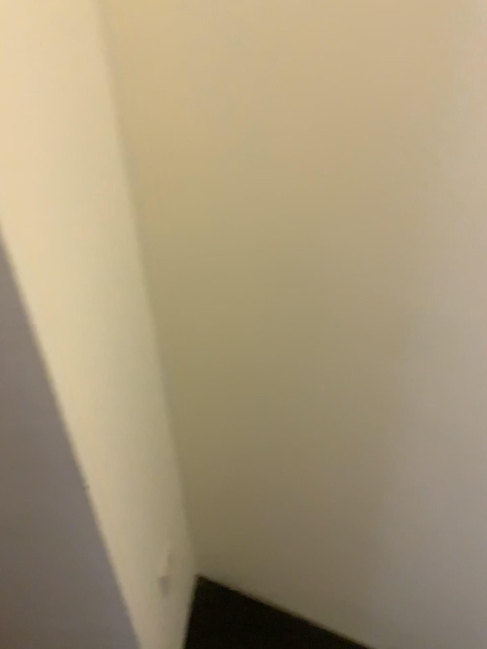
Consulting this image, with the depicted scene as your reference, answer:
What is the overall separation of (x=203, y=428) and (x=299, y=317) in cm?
41

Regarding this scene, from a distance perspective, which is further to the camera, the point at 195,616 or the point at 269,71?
the point at 195,616

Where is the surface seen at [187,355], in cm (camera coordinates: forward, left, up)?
(105, 11, -7)

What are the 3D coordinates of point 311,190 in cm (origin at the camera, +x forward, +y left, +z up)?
(75, -10, 18)

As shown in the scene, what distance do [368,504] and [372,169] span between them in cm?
67

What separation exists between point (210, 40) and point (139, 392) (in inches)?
23.0

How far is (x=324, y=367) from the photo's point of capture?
91 centimetres

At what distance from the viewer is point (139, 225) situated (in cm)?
90

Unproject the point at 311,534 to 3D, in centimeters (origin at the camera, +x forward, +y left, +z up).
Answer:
(119, -15, -48)

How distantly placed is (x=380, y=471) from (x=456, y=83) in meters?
0.67

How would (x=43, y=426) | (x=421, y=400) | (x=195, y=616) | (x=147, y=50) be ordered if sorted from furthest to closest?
(x=195, y=616)
(x=421, y=400)
(x=147, y=50)
(x=43, y=426)

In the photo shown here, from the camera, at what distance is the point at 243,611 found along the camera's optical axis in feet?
4.78

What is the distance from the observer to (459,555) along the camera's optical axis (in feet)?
3.34

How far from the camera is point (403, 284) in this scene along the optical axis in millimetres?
765

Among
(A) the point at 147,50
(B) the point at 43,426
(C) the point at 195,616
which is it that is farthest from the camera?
(C) the point at 195,616

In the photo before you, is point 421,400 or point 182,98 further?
point 421,400

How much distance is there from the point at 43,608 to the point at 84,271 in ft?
2.04

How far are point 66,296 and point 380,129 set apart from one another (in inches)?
17.1

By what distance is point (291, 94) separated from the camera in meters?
0.69

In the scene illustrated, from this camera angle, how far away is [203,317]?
98cm

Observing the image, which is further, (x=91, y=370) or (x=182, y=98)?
(x=182, y=98)

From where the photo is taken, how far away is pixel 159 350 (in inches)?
42.2

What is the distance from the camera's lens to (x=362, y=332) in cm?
84
